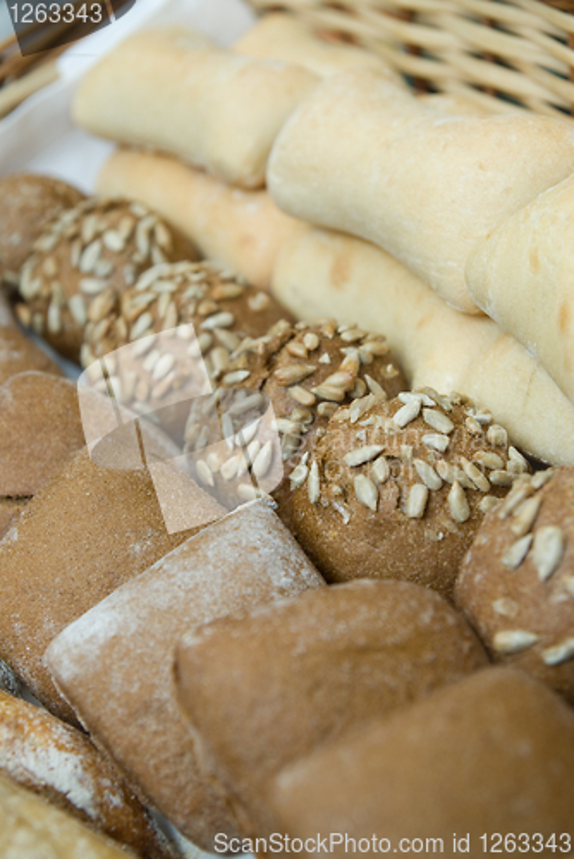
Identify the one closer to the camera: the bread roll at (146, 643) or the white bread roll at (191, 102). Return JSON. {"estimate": "bread roll"}
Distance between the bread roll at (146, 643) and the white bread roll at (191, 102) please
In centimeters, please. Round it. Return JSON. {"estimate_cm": 24}
